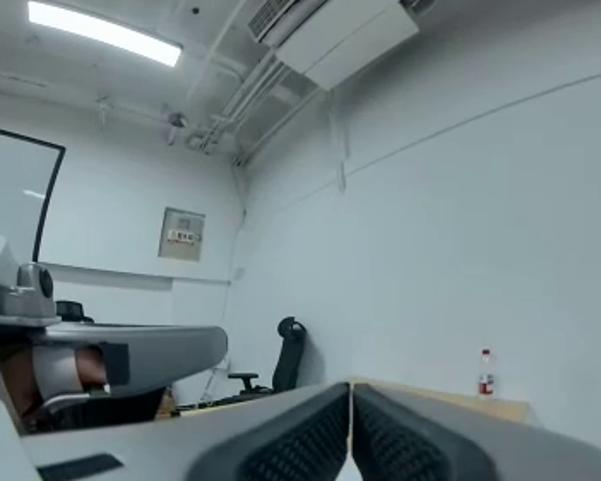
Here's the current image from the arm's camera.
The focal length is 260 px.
Please report the distance between the lens and the bottle at x=488, y=374.
A: 82 centimetres B: 268 centimetres C: 483 centimetres D: 148 centimetres
A
how far the bottle at x=488, y=374 from the point at x=148, y=170
A: 189 centimetres B: 670 centimetres C: 356 centimetres D: 100 centimetres
C
Could you estimate how much farther the point at x=278, y=36 is from the camera than the point at x=451, y=62?
A: 17 centimetres B: 53 centimetres C: 30 centimetres D: 94 centimetres
C
I'm trying to tell which is farther from the camera, the point at x=148, y=170 or the point at x=430, y=86.
A: the point at x=148, y=170 B: the point at x=430, y=86
A
Could you estimate how far the point at x=228, y=384 is from the camera?
A: 960 centimetres B: 279 centimetres C: 517 centimetres
B
